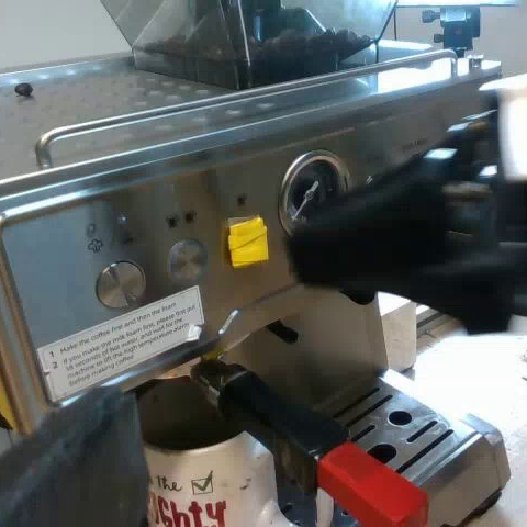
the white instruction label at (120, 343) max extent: 6.9 centimeters.
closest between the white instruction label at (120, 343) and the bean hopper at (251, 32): The white instruction label.
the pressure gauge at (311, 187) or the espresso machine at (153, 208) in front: The espresso machine.
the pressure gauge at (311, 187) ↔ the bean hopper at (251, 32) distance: 9.6 centimeters.
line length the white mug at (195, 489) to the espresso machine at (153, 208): 17.8 centimeters.
